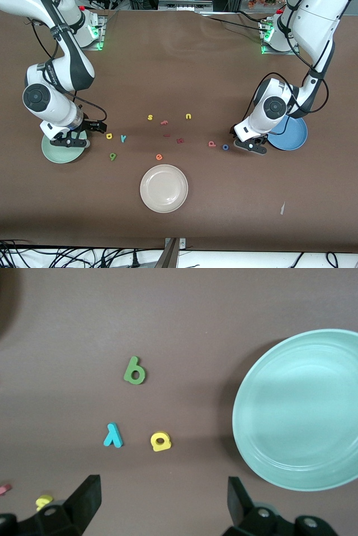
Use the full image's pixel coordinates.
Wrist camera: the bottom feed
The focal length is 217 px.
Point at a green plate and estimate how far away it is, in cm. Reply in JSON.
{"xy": [302, 409], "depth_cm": 27.4}
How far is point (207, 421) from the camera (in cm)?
28.5
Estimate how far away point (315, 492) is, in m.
0.302
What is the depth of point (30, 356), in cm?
27.6
